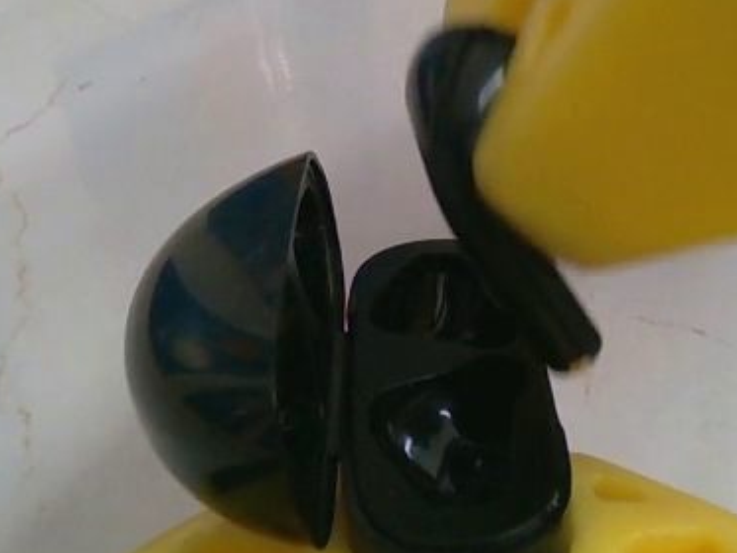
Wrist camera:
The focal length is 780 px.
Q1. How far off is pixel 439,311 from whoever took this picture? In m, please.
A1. approx. 0.091 metres

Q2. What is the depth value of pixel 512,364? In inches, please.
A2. approx. 3.1 inches

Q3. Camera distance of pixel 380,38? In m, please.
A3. approx. 0.390 metres

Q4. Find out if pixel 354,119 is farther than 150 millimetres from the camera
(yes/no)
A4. yes

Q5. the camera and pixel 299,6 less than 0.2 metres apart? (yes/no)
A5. no

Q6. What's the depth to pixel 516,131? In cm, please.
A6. approx. 5.9 centimetres

